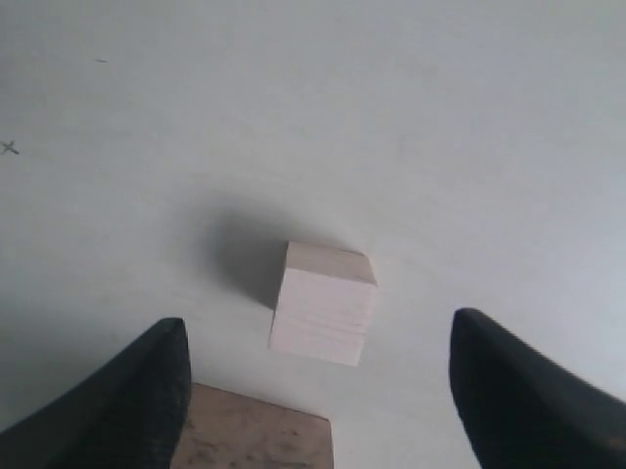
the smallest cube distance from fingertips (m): 0.088
